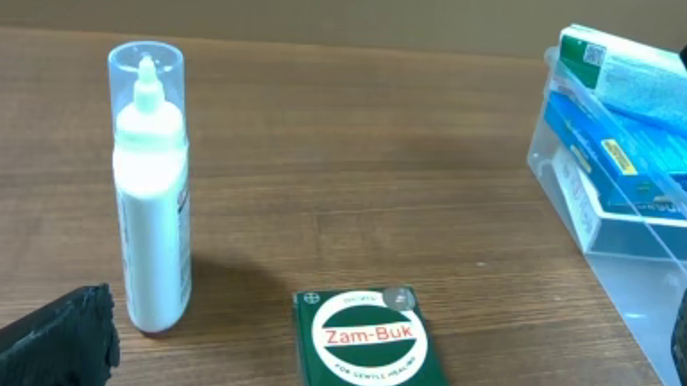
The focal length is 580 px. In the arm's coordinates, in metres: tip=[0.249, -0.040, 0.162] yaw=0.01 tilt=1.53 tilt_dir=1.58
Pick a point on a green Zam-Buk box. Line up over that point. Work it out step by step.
Green Zam-Buk box: pixel (374, 385)
Spot straight below the gripper: below the picture
Error right in the picture ≈ 0.017 m
Error up in the picture ≈ 0.100 m
Picture right, in the arm's axes = (cos(yaw), sin(yaw)) = (cos(0.01), sin(0.01)) = (1.000, 0.010)
Picture up, in the arm's axes = (-sin(yaw), cos(yaw)) = (-0.010, 1.000)
Move = error right * picture right + error up * picture up = 0.017 * (1.000, 0.010) + 0.100 * (-0.010, 1.000) = (0.016, 0.100) m
Goal = tip + move = (0.249, -0.040) + (0.016, 0.100) = (0.265, 0.060) m
Length of the move = sqrt(0.016^2 + 0.100^2) = 0.101 m
Lined up before moving (within 0.02 m)? 0.101 >= 0.02, so no
